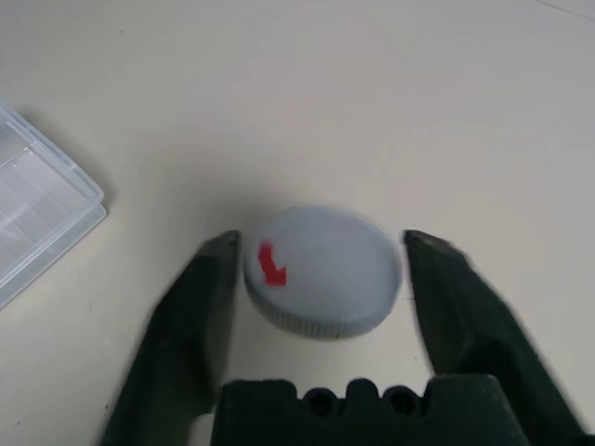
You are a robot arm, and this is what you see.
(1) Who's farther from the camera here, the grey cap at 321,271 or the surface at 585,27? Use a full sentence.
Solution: Of the grey cap at 321,271 and the surface at 585,27, the more distant from the viewpoint is the surface at 585,27.
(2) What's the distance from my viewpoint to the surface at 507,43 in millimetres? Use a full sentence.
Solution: The depth at the surface at 507,43 is 289 mm.
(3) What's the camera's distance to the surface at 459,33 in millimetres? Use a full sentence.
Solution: The camera's distance to the surface at 459,33 comes out to 297 mm.
